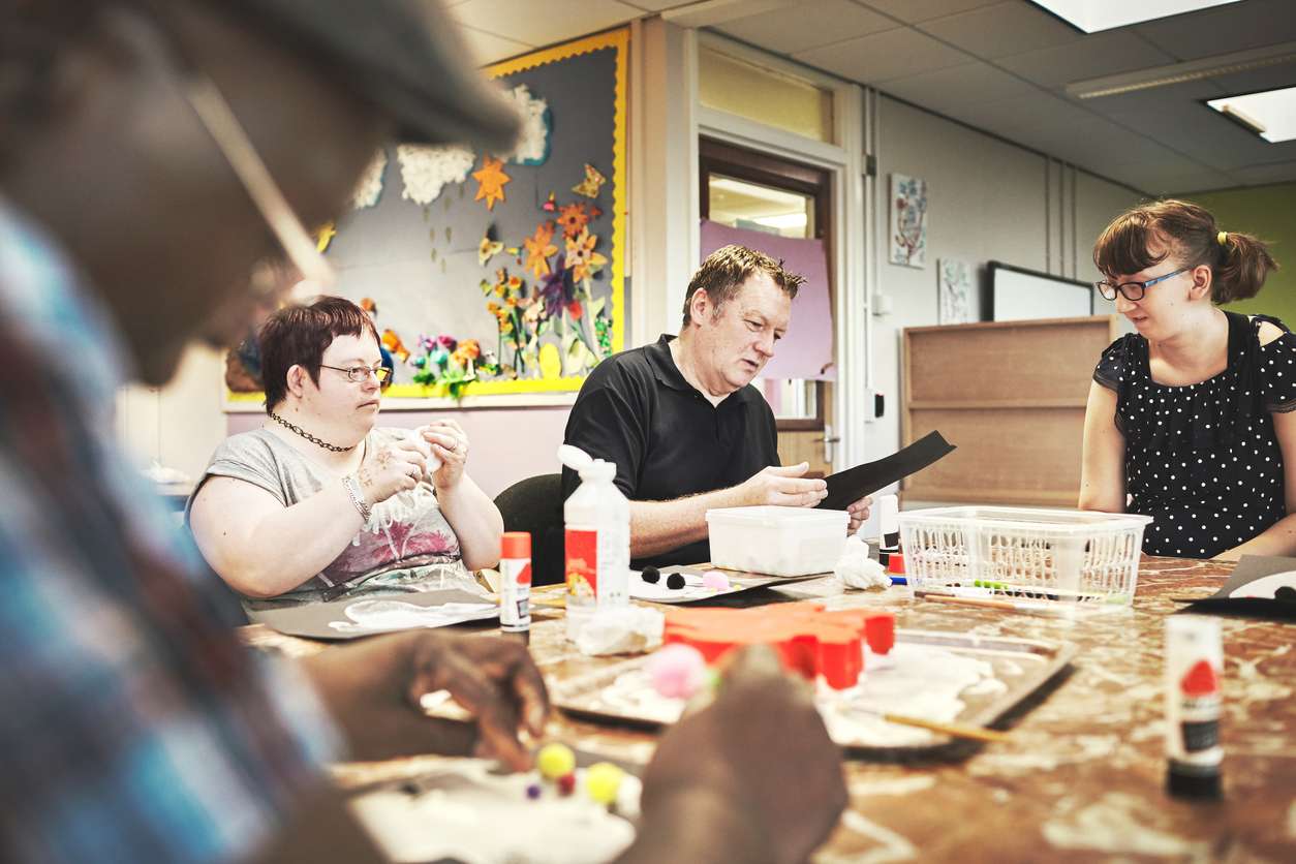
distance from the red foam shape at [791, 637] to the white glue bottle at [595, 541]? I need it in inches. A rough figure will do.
13 in
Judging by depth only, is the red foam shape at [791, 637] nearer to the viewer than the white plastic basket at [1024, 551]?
yep
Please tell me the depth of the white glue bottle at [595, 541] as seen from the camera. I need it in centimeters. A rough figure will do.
171 cm
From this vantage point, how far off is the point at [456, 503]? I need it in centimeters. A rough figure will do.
243 cm
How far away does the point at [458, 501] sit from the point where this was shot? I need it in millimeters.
2432 mm
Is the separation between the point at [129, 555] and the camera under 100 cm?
yep
